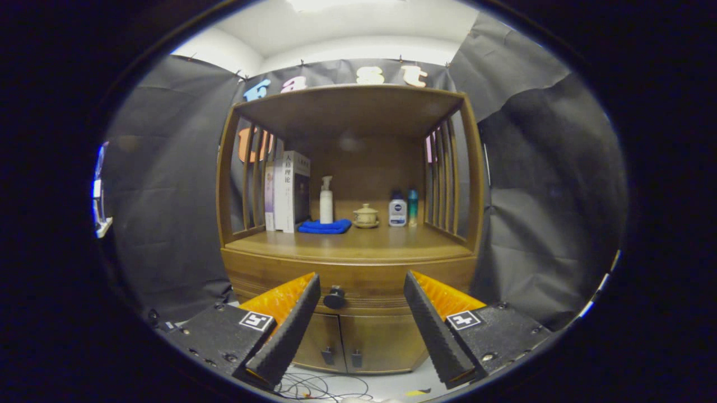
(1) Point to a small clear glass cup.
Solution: The camera can't see the small clear glass cup from here.
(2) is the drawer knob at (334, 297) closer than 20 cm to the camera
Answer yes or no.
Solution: No.
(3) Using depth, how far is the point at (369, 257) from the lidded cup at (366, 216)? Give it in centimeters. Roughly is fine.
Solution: Estimated: 26 cm.
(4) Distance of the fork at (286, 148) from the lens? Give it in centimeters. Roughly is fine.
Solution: This photo doesn't show any fork.
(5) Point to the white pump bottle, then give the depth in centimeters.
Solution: (326, 200), 60 cm
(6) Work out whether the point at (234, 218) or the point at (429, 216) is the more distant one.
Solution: Probably the point at (234, 218).
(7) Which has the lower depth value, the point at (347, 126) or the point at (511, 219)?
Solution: Looks like the point at (347, 126).
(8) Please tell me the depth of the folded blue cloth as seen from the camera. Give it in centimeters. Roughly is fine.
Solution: Its depth is about 50 cm.
